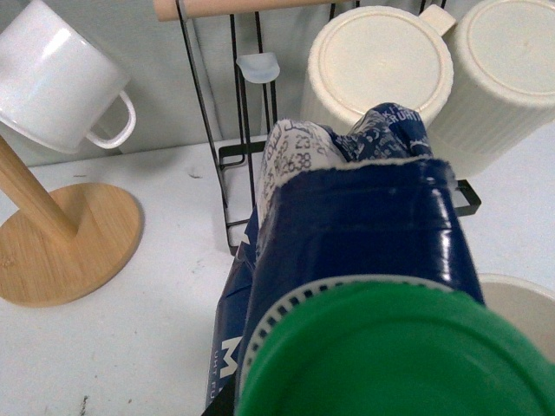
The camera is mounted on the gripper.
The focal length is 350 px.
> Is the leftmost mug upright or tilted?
Tilted
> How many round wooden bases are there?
One
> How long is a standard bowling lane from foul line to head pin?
It is 60 feet, or about 18.3 metres, long.
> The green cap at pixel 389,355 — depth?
0.051 meters
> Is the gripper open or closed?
Can't tell, no jaws clearly visible
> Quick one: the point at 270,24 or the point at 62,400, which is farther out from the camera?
The point at 270,24
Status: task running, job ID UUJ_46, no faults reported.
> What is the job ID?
The job ID is UUJ_46.
